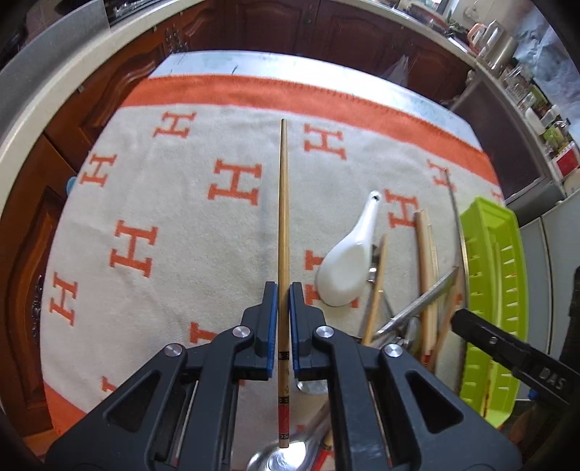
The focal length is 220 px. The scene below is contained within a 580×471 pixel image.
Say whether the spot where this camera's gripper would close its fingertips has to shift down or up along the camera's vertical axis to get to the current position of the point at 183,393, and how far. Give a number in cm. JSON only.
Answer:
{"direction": "down", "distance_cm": 2.0}

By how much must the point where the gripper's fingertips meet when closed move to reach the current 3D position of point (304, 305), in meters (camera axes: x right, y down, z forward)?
(0.009, 0.000, -0.035)

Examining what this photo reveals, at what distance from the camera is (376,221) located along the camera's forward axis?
20.3cm

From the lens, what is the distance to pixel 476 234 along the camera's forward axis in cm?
18.1

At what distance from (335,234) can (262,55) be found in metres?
0.339

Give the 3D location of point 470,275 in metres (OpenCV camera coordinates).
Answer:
(0.212, 0.054, 0.184)

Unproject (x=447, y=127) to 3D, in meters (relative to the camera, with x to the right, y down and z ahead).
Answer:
(0.314, -0.192, 0.310)

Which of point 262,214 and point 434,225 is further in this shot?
point 434,225

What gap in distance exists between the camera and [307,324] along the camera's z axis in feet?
0.270

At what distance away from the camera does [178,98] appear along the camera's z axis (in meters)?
0.237

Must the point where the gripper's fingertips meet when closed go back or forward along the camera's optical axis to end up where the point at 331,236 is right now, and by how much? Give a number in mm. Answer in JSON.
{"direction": "forward", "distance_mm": 61}

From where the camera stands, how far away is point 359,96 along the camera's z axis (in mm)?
287

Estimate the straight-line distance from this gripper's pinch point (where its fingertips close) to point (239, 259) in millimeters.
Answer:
57

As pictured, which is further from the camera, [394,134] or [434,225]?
[394,134]

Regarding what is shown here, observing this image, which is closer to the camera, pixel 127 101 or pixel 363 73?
pixel 127 101

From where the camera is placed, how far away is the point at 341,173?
219 millimetres

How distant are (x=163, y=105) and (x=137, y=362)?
11.52 inches

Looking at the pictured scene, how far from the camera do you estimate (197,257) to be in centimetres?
17.0

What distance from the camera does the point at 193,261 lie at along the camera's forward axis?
0.553 ft

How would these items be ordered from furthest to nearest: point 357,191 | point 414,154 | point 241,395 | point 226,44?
point 226,44, point 414,154, point 357,191, point 241,395

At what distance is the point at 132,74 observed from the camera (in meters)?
0.295

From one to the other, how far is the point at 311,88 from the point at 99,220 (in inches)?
12.26

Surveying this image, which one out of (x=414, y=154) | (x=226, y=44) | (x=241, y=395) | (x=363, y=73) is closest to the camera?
(x=241, y=395)

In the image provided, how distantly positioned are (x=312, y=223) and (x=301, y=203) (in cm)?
2.1

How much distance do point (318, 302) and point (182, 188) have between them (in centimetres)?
15.7

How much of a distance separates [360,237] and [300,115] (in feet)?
0.537

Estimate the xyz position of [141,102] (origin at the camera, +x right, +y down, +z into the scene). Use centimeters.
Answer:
(-20.0, -17.6, 23.0)
